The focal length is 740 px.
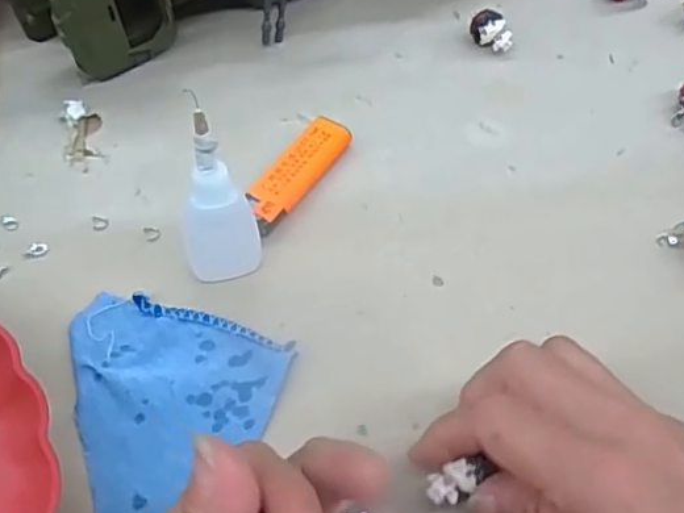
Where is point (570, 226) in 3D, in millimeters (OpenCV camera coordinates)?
(115, -15, 377)

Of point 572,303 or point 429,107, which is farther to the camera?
point 429,107

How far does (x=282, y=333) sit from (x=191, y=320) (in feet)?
0.143

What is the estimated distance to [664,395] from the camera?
1.057 feet

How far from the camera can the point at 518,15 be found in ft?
1.551

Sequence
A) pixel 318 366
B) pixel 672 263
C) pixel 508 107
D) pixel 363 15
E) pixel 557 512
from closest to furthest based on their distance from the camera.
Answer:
pixel 557 512, pixel 318 366, pixel 672 263, pixel 508 107, pixel 363 15

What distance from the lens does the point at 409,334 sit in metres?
0.339

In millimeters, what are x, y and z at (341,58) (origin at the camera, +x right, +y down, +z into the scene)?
(-1, -123, 457)

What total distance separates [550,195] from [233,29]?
0.227 m

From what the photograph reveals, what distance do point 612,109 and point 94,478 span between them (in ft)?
1.103

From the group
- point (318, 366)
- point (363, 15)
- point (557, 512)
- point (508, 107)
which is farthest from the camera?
point (363, 15)

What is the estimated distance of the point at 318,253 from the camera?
1.217 ft

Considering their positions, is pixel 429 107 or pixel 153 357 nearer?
pixel 153 357

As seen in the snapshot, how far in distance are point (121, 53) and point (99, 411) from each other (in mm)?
226

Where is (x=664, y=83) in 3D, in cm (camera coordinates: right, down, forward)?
(18.7, -10.0, 43.3)

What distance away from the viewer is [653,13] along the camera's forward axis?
0.472m

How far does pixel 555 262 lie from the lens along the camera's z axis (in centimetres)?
36.5

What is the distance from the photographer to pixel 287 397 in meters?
0.320

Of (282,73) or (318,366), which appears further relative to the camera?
(282,73)

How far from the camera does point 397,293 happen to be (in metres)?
0.353

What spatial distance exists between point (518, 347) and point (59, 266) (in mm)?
227

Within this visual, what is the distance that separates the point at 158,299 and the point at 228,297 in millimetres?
33

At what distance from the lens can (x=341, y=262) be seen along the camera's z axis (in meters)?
0.367
